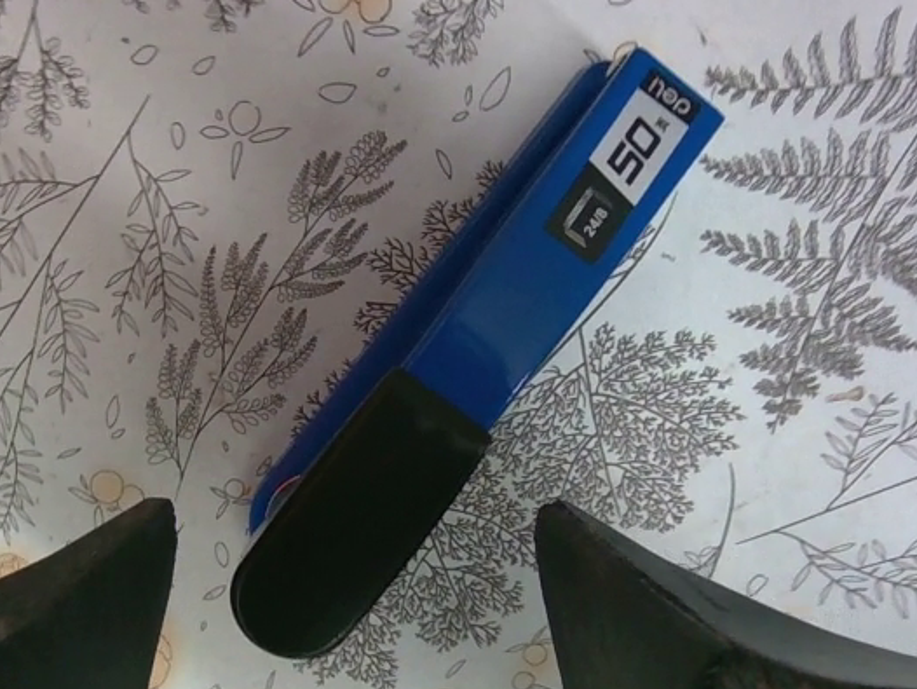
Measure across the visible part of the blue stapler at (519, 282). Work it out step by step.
Real size ≈ 14.2 cm
Endpoints: (246, 634), (679, 79)
Size in the image = √((679 − 246)² + (634 − 79)²) = 704 px
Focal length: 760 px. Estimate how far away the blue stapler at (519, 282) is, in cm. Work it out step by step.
Distance from the camera = focal length × real size / size in the image = 760 × 14.2 / 704 = 15.3 cm
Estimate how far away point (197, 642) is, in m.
0.22
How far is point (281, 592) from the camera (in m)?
0.15
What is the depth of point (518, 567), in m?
0.21
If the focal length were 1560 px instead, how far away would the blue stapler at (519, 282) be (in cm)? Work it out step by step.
Distance from the camera = focal length × real size / size in the image = 1560 × 14.2 / 704 = 31.5 cm
